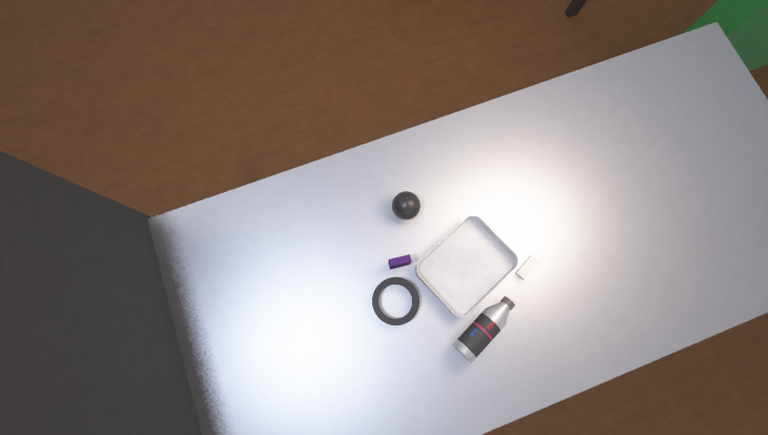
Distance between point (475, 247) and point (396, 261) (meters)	0.203m
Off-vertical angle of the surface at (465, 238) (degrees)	90 deg
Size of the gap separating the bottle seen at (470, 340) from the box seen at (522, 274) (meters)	0.063m
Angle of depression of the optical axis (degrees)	77 deg
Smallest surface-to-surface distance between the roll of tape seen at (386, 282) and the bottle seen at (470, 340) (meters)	0.100m
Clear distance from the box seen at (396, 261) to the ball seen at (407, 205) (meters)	0.084m
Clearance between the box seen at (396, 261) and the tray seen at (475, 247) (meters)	0.015m
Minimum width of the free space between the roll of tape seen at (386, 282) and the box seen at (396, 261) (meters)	0.020m
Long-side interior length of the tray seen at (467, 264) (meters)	0.193m
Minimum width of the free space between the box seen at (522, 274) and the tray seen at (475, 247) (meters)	0.011m
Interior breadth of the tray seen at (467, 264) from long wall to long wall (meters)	0.153m
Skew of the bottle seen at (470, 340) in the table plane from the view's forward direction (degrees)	42 deg
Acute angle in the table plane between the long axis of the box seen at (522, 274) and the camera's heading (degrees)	40 deg
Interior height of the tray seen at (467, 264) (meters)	0.032m
